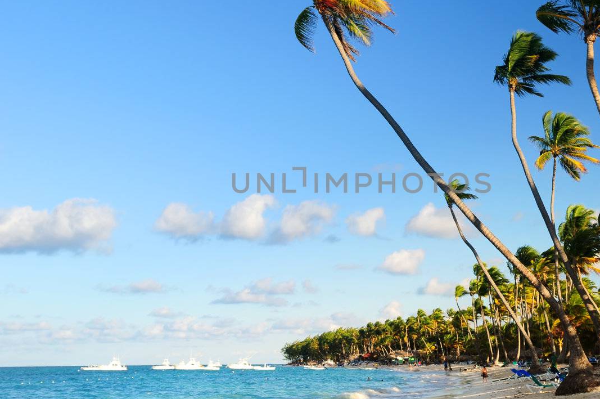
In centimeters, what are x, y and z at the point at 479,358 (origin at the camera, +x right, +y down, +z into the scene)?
(2471, 2176, 7781)

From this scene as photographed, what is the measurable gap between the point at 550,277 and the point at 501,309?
18.0 meters

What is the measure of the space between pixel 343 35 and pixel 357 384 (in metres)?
47.9

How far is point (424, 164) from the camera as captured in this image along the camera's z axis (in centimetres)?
1713

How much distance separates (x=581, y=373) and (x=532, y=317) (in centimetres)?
4936

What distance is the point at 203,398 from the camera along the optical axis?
40.6 m

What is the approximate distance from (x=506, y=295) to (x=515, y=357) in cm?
719

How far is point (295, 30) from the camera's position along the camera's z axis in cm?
1796

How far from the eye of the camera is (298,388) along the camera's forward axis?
54.9 meters

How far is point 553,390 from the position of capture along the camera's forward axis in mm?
21881

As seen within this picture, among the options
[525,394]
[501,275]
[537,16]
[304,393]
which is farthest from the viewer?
[501,275]

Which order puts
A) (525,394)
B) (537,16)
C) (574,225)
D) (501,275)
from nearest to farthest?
(537,16)
(525,394)
(574,225)
(501,275)

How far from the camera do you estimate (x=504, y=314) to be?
7609 centimetres

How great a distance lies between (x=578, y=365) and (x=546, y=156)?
11.6 metres

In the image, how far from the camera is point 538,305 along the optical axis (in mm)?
60491

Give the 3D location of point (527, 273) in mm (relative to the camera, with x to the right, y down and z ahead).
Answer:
(6695, 2170, 16458)

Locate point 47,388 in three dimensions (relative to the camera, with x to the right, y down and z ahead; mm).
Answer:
(-28379, 21317, 69661)

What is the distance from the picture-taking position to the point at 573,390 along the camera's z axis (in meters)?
16.6

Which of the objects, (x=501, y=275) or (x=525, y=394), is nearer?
(x=525, y=394)

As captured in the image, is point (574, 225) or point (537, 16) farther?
point (574, 225)

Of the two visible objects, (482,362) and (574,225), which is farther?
(482,362)

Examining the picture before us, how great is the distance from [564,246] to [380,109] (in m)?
17.2

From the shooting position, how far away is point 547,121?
25404 millimetres
